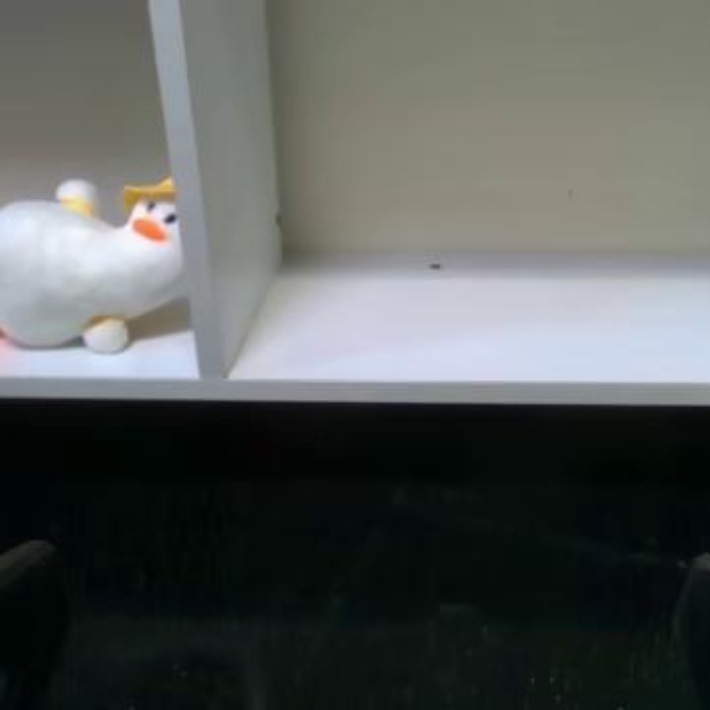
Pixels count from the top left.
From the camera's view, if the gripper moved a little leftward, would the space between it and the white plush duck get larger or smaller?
smaller
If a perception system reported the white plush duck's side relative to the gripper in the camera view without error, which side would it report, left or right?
left
